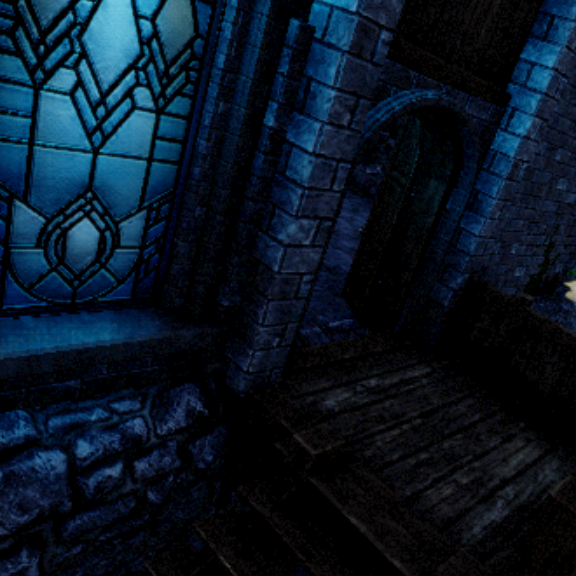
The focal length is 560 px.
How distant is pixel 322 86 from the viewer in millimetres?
4075

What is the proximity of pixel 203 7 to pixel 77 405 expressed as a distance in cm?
291

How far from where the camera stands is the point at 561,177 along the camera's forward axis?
8081 millimetres

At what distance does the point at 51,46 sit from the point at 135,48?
1.51 ft

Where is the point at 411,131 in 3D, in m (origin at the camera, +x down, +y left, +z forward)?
(-1.88, -1.53, 6.75)

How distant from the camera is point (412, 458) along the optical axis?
4.82 m

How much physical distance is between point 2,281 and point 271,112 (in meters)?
2.09

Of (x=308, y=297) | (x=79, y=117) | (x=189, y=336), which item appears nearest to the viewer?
(x=79, y=117)

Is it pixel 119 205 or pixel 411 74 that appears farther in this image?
pixel 411 74

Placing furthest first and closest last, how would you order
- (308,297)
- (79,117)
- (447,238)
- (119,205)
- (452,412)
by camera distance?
(447,238) → (452,412) → (308,297) → (119,205) → (79,117)

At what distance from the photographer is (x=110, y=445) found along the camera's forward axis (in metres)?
4.43

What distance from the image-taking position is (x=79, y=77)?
3.52 metres

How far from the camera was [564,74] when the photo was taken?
19.2 ft

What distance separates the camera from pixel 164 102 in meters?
3.88

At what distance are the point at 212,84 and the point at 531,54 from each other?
3811 millimetres

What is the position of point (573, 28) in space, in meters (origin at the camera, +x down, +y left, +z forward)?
(-2.68, -2.97, 5.53)

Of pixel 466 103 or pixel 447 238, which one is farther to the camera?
pixel 447 238

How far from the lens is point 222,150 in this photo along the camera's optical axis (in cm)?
419

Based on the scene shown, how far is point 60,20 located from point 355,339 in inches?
168

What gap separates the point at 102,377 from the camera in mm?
4549

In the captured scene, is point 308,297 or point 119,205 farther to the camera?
point 308,297

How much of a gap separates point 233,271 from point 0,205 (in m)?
1.66

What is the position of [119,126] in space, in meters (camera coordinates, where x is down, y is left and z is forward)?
(-0.98, 1.00, 3.78)
